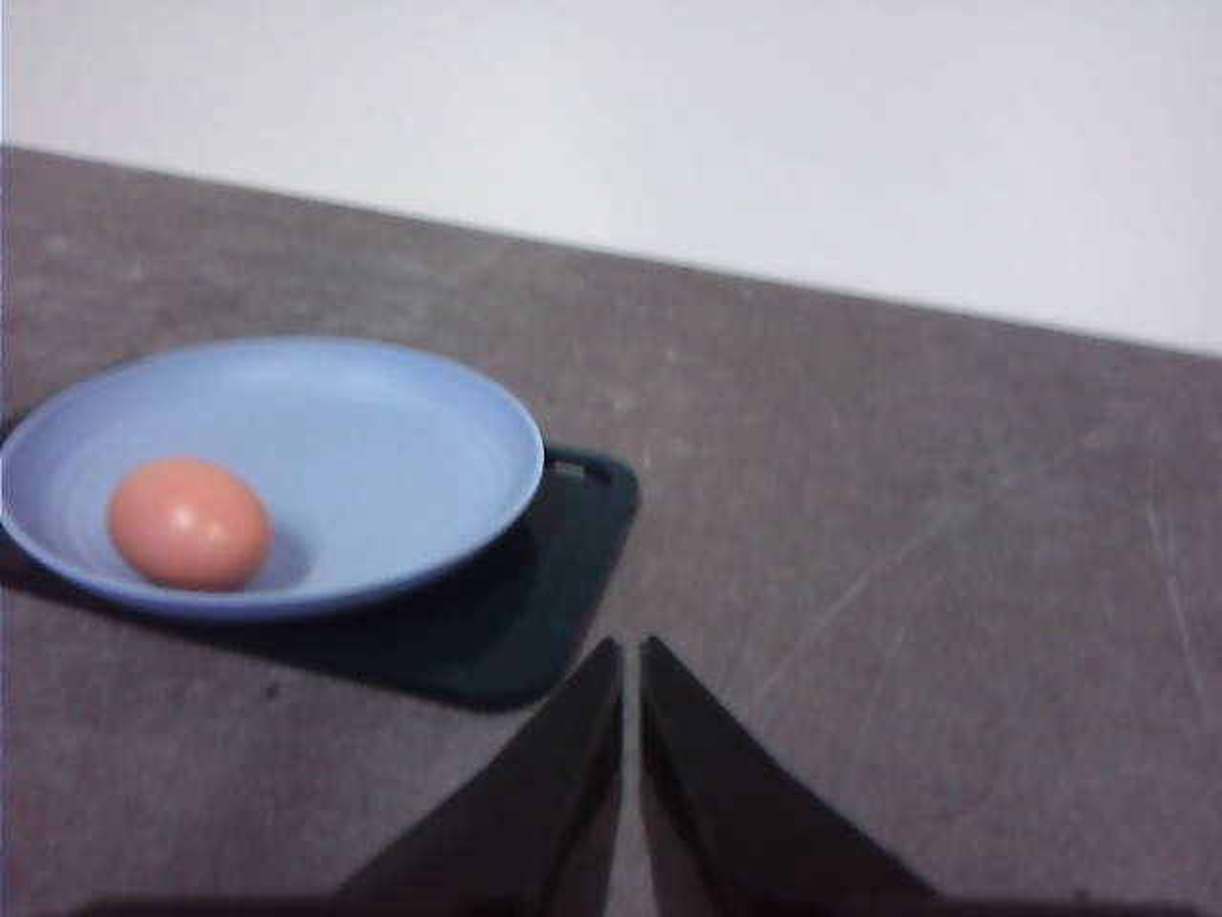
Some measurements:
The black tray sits 31 centimeters from the camera.
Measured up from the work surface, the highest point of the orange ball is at 5 centimeters.
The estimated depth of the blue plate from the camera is 38 centimeters.
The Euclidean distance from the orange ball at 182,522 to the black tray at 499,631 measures 11 centimeters.
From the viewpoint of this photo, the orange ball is 28 centimeters away.
